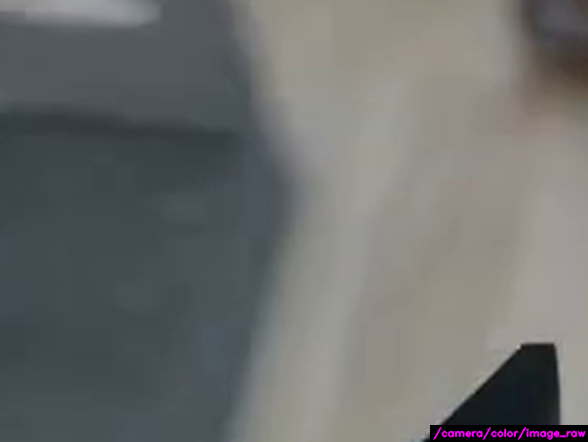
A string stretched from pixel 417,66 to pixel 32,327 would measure 5.8 inches.
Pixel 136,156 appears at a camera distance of 12.8 inches.
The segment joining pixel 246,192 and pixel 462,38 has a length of 3.6 inches.
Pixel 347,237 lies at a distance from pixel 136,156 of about 3.1 inches.
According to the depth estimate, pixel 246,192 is 12.2 inches from the camera.
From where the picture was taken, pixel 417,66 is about 12.4 inches away.
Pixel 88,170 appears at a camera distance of 12.9 inches.
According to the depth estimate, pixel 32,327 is 12.2 inches from the camera.
